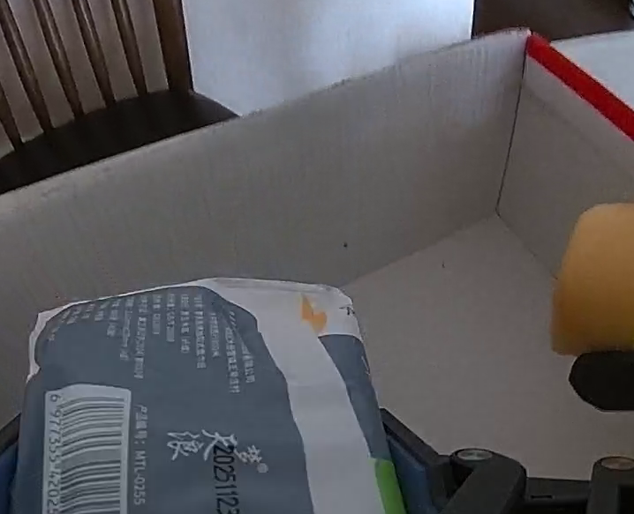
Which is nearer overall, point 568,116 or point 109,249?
point 109,249

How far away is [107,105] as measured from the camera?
0.97 meters

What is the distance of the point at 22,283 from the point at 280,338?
11.0cm

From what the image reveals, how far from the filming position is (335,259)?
0.961 feet

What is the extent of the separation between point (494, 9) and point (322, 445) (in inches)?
86.97

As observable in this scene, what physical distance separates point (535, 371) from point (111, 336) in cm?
20.3

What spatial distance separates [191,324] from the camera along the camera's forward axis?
0.15 metres

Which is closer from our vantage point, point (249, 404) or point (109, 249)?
point (249, 404)

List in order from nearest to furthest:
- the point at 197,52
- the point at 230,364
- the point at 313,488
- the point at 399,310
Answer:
1. the point at 313,488
2. the point at 230,364
3. the point at 399,310
4. the point at 197,52

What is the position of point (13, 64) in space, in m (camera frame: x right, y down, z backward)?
(-0.427, -0.281, -0.849)

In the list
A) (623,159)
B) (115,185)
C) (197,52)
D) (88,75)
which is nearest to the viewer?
(115,185)

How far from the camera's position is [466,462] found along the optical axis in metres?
0.11

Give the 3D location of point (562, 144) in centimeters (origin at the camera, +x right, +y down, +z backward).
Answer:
(10.7, -4.8, -27.0)

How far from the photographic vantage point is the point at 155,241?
23.2cm

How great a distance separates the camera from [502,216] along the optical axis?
0.34 m

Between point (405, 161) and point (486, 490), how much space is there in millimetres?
198

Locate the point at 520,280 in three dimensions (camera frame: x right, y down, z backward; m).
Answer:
(0.100, 0.011, -0.313)

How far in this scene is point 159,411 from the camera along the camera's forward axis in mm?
122

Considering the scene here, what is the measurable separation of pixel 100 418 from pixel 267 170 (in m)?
0.14

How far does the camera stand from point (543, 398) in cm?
27.1

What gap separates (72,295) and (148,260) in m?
0.03

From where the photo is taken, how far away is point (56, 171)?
87.7 cm

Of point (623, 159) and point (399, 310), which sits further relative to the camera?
point (399, 310)
